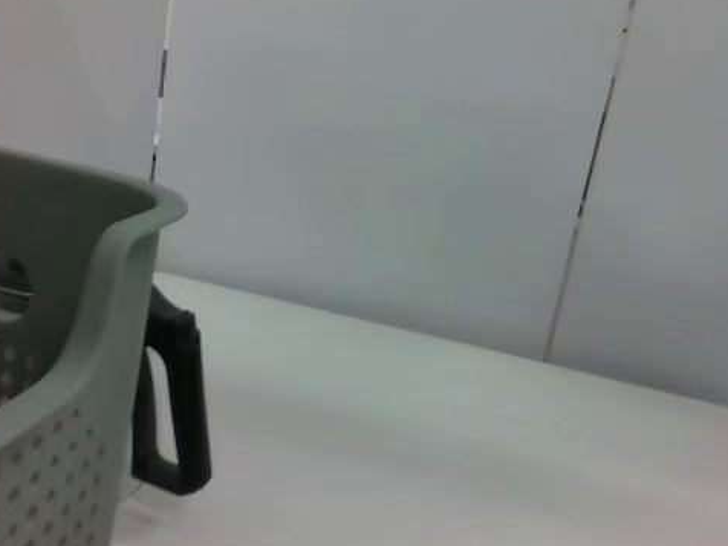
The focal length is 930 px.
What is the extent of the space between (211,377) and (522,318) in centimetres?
30.5

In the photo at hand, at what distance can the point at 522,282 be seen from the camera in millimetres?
829

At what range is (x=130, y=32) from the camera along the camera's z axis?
2.519 feet

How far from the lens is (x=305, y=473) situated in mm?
551

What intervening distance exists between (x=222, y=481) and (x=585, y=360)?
41.5 centimetres

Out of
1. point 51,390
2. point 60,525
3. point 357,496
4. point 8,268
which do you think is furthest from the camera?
point 357,496

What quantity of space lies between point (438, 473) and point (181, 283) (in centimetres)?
37.2

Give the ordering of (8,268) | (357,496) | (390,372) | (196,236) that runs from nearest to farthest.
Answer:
1. (8,268)
2. (357,496)
3. (390,372)
4. (196,236)

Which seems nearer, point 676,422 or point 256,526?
point 256,526

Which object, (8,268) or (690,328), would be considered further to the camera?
(690,328)

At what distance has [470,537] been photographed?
51.6cm

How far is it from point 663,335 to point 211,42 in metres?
0.47

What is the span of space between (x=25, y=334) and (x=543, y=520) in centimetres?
33.3

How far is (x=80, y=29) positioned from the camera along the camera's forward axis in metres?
0.69

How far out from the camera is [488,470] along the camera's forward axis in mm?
600

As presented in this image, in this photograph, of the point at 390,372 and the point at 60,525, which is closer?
the point at 60,525

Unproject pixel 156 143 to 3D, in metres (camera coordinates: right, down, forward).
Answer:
(-0.192, -0.121, 0.856)

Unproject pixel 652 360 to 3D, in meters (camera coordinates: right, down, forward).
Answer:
(0.247, 0.075, 0.823)

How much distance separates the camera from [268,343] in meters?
0.75

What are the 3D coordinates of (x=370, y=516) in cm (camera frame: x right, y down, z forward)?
(0.4, 13.5, 51.8)

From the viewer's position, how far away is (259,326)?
2.566ft

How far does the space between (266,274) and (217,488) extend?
14.87 inches

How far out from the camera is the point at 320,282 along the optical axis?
86.5 centimetres
